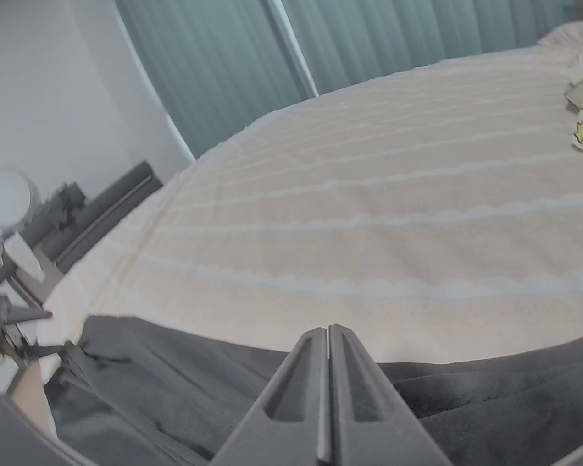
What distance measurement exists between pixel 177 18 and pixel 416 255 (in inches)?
89.33

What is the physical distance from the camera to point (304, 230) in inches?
10.35

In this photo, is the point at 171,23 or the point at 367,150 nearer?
the point at 367,150

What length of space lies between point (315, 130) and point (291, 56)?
112.9 centimetres

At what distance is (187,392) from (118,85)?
2.653m

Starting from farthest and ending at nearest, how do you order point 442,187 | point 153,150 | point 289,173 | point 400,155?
point 153,150
point 289,173
point 400,155
point 442,187

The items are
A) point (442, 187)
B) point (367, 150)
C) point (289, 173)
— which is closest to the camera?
point (442, 187)

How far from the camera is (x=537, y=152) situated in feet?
0.539

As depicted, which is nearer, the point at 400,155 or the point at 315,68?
the point at 400,155

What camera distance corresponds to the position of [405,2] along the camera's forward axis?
2.695 ft

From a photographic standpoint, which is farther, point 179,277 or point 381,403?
point 179,277

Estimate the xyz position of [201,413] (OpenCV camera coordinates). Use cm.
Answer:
(-6.4, 12.3, 13.9)

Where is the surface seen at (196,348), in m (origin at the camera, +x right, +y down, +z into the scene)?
(-0.081, 0.097, 0.187)

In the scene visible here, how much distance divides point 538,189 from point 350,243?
7.22 inches

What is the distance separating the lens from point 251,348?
175 mm

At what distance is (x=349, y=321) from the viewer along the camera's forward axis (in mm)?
157

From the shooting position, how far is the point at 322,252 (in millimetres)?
224

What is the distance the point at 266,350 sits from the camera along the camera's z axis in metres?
0.167

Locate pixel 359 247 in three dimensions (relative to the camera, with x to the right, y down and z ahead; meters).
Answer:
(0.060, 0.014, 0.206)

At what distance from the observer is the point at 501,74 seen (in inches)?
14.36

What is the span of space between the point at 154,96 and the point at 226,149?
1.813 metres

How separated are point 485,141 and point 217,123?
6.835 feet

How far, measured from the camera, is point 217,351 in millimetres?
177
